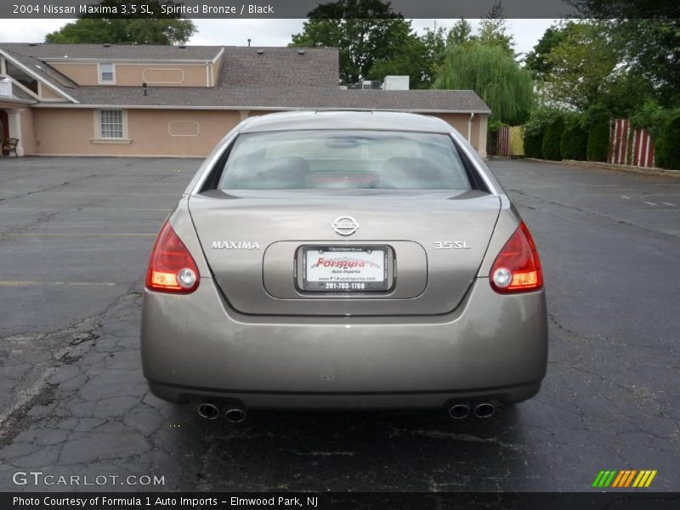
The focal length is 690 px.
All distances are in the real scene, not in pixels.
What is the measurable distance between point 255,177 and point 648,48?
23651mm

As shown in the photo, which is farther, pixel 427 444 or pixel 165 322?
pixel 427 444

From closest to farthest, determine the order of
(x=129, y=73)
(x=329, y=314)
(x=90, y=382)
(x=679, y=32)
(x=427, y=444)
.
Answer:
(x=329, y=314), (x=427, y=444), (x=90, y=382), (x=679, y=32), (x=129, y=73)

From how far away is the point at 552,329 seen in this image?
545 cm

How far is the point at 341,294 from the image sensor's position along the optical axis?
2883 millimetres

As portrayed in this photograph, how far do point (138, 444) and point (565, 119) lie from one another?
3444 centimetres

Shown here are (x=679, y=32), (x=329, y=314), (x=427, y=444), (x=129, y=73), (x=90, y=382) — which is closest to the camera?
(x=329, y=314)

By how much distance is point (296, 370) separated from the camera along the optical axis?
281 cm

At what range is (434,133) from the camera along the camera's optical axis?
3.99 metres

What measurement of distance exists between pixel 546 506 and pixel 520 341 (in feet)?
2.27

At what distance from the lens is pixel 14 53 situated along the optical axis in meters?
38.1

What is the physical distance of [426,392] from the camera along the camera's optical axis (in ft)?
9.29

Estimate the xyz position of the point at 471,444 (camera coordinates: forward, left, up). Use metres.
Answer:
(3.46, -0.66, -0.96)

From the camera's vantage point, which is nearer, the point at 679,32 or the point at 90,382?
the point at 90,382

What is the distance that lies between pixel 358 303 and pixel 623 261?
6533 millimetres

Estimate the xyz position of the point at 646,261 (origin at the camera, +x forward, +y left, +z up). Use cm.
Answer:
(845, -377, -8)

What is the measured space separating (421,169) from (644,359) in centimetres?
230

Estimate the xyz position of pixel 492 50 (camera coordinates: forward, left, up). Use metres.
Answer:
(47.53, -10.57, 14.16)

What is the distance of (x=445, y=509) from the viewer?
9.36ft

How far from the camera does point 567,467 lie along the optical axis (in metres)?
3.20

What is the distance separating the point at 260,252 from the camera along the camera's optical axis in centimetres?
289

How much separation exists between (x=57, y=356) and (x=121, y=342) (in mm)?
469

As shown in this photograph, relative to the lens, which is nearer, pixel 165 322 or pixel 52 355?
pixel 165 322
